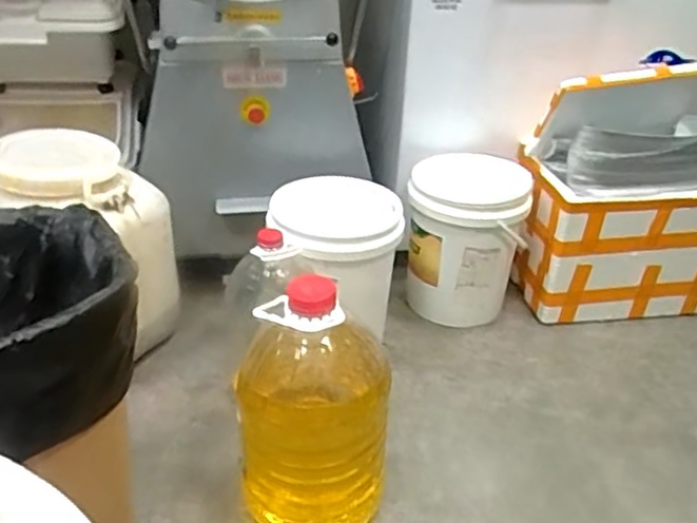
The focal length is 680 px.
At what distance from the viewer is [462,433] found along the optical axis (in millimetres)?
1429

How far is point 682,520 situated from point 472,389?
47.9cm

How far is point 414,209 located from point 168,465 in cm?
79.4

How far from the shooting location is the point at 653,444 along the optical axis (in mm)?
1408

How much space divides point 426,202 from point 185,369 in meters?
0.674

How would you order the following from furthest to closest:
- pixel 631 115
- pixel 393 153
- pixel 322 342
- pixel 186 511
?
pixel 393 153, pixel 631 115, pixel 186 511, pixel 322 342

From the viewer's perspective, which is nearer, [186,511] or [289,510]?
[289,510]

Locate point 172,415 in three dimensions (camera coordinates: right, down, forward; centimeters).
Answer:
(-37.4, 32.8, 144.3)

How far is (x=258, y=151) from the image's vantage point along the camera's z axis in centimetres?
159.5

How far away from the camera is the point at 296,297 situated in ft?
3.401

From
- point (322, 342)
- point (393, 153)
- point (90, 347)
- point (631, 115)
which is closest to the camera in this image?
point (90, 347)

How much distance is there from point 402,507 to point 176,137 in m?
0.989

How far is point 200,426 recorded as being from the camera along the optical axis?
141.9 centimetres

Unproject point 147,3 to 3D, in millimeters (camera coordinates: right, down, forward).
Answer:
(-605, -774, 2038)

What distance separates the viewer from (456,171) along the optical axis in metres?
1.645

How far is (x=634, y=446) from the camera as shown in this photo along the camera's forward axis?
141.2 centimetres

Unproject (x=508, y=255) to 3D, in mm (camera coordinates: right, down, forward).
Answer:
(376, -14, 1594)

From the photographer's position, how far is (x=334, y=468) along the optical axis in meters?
1.088

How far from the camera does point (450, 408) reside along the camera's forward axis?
4.904ft

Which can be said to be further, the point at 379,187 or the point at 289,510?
the point at 379,187

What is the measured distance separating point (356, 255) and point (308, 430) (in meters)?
0.444

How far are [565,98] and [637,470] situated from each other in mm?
812
